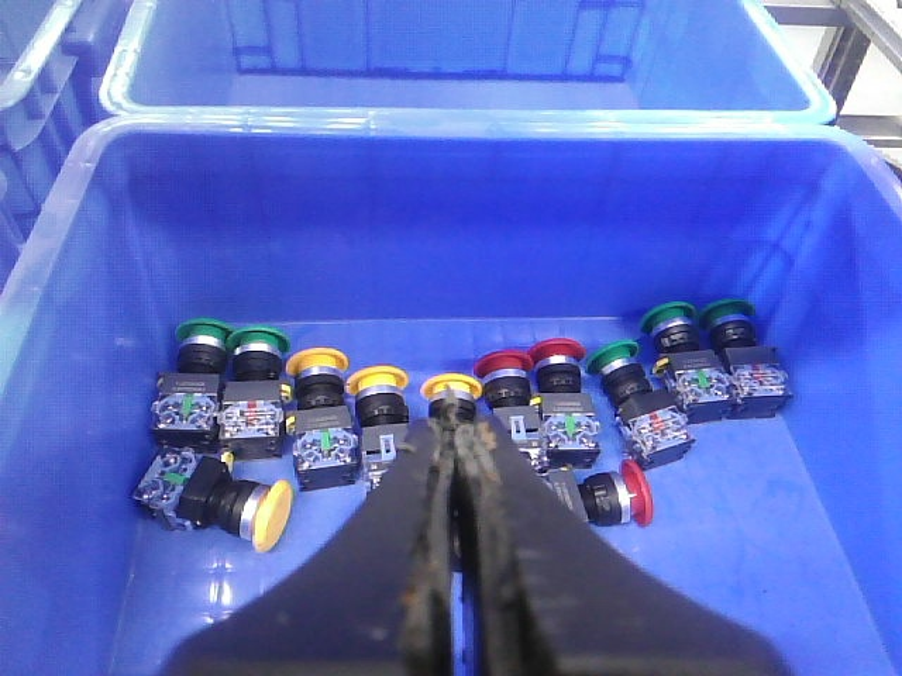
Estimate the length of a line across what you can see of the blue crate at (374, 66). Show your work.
Real size ≈ 42.4 cm
Edges: (110, 68), (808, 68)
Size in pixels = 808 - 110 = 698 px
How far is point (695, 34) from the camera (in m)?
0.563
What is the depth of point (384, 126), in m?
0.371
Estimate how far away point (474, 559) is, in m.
0.092
